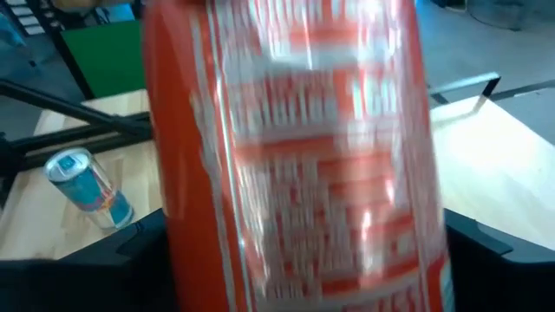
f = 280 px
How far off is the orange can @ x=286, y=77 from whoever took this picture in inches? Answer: About 2.0 in
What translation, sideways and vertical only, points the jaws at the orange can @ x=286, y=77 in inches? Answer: 0.3 in left, 2.0 in up
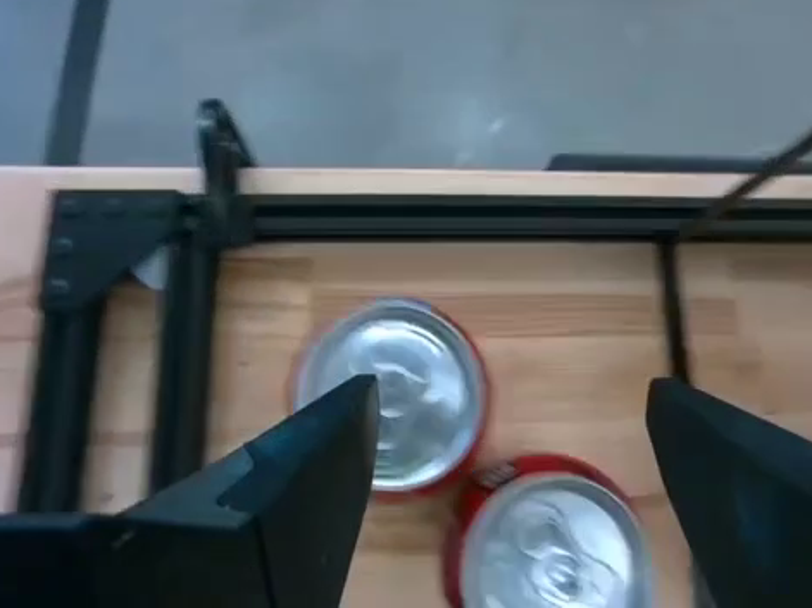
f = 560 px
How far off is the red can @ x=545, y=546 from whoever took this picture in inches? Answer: About 6.1 in
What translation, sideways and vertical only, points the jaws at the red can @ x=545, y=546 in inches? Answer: 0.5 in right, 2.4 in down
